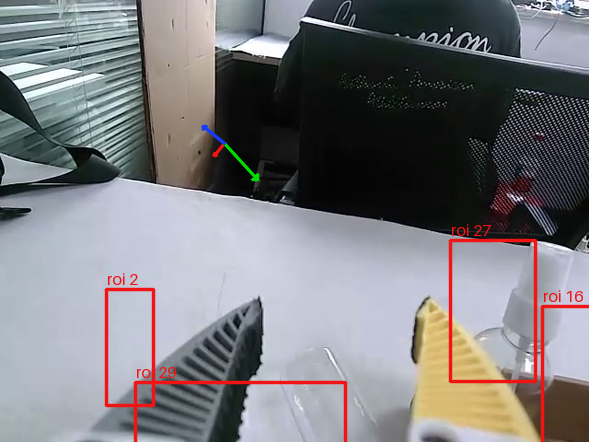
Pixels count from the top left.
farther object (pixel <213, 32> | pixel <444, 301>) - pixel <213, 32>
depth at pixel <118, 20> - 107.2 cm
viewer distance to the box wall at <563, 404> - 26.7 cm
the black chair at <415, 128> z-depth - 61.9 cm
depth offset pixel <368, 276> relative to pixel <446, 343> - 33.1 cm
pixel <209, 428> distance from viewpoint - 8.0 cm
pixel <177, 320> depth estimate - 35.5 cm
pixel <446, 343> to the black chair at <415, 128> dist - 55.7 cm
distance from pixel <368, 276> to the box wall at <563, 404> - 20.6 cm
